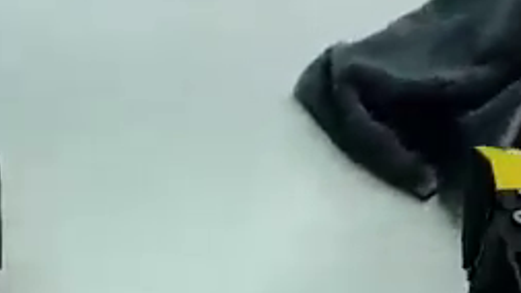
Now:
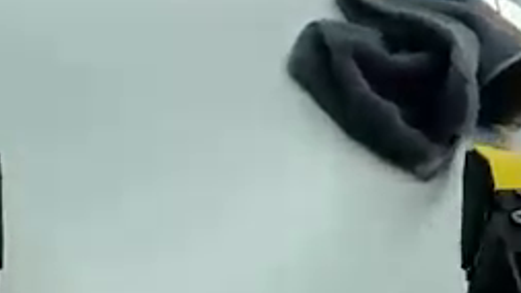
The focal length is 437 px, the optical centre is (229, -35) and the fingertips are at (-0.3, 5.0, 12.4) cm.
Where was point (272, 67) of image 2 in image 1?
[276, 91]
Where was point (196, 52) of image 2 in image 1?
[200, 76]
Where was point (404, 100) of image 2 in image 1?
[405, 123]
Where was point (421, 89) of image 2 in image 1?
[424, 112]
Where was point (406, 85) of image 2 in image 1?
[408, 109]
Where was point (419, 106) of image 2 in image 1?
[422, 128]
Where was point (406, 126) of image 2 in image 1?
[406, 150]
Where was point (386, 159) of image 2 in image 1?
[387, 183]
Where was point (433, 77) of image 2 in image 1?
[436, 99]
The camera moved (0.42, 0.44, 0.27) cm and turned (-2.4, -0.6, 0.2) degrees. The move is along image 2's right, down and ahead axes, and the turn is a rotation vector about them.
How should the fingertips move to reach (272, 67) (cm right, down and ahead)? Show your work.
Match in image 1: (276, 91)
Lens distortion: small
With the camera's turn undone = (276, 91) rotated by (2.4, 0.6, -0.2) degrees = (280, 71)
Parallax in x = 280 - 272 = 8 px, too small to triangulate
Depth by eye ≈ 33.9 cm
Right of the camera = (x - centre x) * depth / focal length = (272 - 229) * 33.9 / 437 = 3.3 cm
Down from the camera = (y - centre y) * depth / focal length = (67 - (-35)) * 33.9 / 437 = 7.9 cm
From the fingertips = (right, down, depth) - fingertips = (3.3, 7.9, 33.9) - (-0.3, 5.0, 12.4) = (3.6, 2.9, 21.5) cm
Between the fingers? no
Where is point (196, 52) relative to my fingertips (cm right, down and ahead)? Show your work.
Match in image 1: (200, 76)
Lens distortion: small
With the camera's turn undone = (200, 76) rotated by (2.4, 0.6, -0.2) degrees = (205, 57)
Parallax in x = 205 - 196 = 9 px, too small to triangulate
Depth by eye ≈ 31.4 cm
Right of the camera = (x - centre x) * depth / focal length = (196 - 229) * 31.4 / 437 = -2.4 cm
Down from the camera = (y - centre y) * depth / focal length = (52 - (-35)) * 31.4 / 437 = 6.3 cm
From the fingertips = (right, down, depth) - fingertips = (-2.4, 6.3, 31.4) - (-0.3, 5.0, 12.4) = (-2.1, 1.3, 19.0) cm
Between the fingers? no
